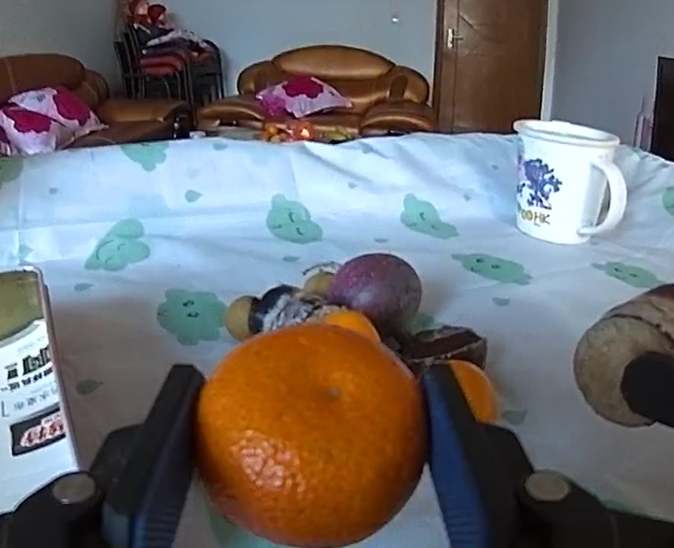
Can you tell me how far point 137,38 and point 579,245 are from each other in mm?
4150

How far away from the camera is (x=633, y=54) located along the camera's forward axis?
2620mm

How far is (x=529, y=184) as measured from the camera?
1.560ft

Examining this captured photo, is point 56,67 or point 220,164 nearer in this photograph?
point 220,164

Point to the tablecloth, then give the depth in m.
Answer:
[653,249], 0.459 m

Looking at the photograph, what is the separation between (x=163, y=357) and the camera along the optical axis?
28.7 centimetres

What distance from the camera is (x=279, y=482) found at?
0.092m

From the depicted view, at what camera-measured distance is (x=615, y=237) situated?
0.489 meters

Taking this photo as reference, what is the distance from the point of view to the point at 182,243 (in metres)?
0.425

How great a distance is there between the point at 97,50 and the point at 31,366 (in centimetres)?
440.3

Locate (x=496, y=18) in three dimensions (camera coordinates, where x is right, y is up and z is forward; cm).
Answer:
(125.9, 195.3, 398.3)

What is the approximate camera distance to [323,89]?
3.546 meters

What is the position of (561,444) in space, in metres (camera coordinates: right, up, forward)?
(0.099, -0.077, 0.232)

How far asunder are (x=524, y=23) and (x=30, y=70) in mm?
3549

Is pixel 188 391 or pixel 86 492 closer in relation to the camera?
pixel 86 492

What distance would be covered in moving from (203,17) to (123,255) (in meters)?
4.373

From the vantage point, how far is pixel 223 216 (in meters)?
0.466

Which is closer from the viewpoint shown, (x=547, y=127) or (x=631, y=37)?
(x=547, y=127)
